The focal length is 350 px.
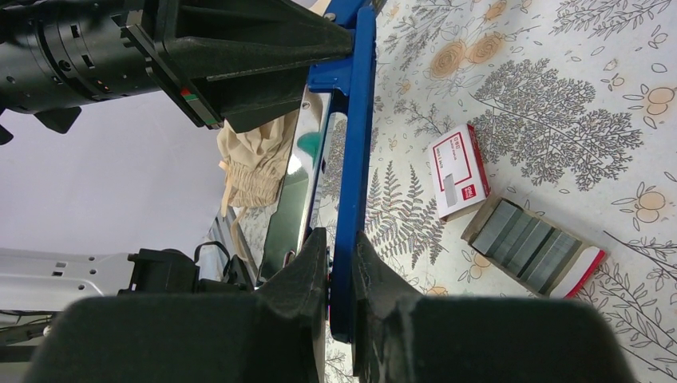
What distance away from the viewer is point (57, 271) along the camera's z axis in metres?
0.352

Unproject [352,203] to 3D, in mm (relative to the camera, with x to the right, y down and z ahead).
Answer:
(4, 3, 130)

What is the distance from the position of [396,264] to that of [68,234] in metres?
0.639

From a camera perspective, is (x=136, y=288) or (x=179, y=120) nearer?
(x=136, y=288)

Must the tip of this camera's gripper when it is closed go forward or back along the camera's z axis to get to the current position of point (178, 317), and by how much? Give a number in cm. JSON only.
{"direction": "back", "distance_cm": 11.7}

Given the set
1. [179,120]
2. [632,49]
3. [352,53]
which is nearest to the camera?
[352,53]

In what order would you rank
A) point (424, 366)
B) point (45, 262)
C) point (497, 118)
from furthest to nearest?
1. point (45, 262)
2. point (497, 118)
3. point (424, 366)

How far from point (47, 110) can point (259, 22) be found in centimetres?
15.5

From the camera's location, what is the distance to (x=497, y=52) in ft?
0.929

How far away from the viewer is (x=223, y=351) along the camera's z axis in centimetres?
3.1

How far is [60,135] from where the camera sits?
56.3 centimetres

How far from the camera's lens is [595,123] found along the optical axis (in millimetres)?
205

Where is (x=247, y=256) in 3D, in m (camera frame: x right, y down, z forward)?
(-0.146, 0.094, 0.531)

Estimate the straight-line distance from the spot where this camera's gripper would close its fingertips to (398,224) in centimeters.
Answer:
16.3

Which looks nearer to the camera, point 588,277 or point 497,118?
point 588,277

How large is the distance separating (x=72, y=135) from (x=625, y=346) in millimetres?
733

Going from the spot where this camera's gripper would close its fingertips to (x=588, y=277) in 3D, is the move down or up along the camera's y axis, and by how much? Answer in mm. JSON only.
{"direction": "down", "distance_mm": 25}

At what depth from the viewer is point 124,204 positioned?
64.5 centimetres

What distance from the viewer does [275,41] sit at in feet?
0.532

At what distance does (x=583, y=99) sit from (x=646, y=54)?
36 mm

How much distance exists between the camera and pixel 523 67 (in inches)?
10.18

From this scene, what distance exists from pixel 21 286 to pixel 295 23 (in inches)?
14.91

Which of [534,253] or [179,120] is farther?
[179,120]

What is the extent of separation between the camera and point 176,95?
0.174 meters

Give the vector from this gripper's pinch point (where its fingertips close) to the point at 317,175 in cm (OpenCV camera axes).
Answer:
(-1.0, -2.7, -0.2)

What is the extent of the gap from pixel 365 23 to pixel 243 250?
465mm

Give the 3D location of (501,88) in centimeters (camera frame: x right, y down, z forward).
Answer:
(12.5, -8.4, 26.8)
